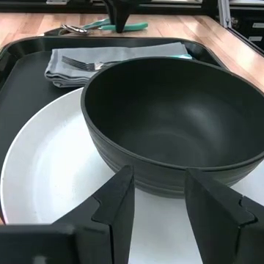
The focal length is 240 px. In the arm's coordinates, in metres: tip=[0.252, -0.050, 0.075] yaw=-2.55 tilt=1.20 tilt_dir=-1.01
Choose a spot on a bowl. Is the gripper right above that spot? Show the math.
Bowl: at (180, 117)
Going straight down, the gripper lands at: (144, 255)
Offset right in the image ≈ 0.037 m
Offset up in the image ≈ 0.126 m
Image right, in the arm's axes = (cos(yaw), sin(yaw)) = (cos(-2.55), sin(-2.55)) = (-0.830, -0.558)
Image up, in the arm's axes = (-sin(yaw), cos(yaw)) = (0.558, -0.830)
Move = offset right × image right + offset up × image up = 0.037 × (-0.830, -0.558) + 0.126 × (0.558, -0.830) = (0.040, -0.125) m
Target = tip + move = (0.252, -0.050) + (0.040, -0.125) = (0.292, -0.175) m
Length of the move = √(0.040² + (-0.125)²) = 0.131 m
Lined up (within 0.02 m)? 0.131 ≥ 0.02, so no
